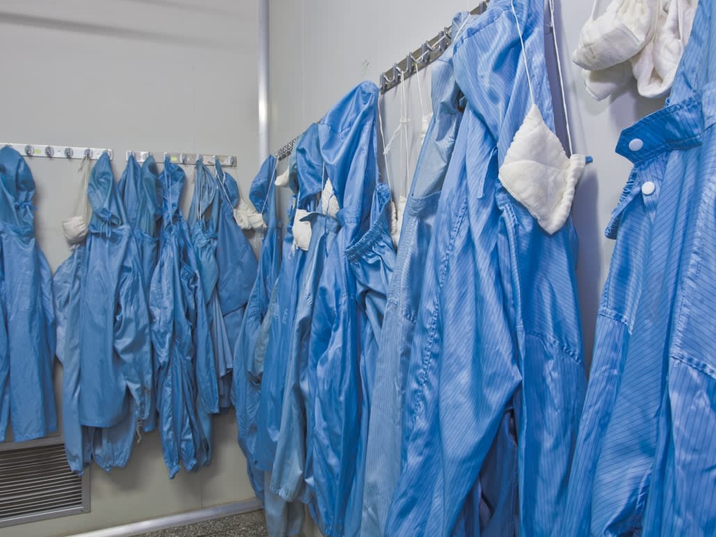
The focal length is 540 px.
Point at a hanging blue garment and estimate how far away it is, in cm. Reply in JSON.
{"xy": [300, 331], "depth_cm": 146.7}
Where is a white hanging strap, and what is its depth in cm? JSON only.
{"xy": [404, 126], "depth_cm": 131.7}
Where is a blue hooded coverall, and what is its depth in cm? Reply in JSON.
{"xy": [103, 333], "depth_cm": 196.0}
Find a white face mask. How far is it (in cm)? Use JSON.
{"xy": [540, 172], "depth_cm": 85.4}
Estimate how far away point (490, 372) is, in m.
0.850
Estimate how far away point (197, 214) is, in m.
2.178
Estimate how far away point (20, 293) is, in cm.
193.5
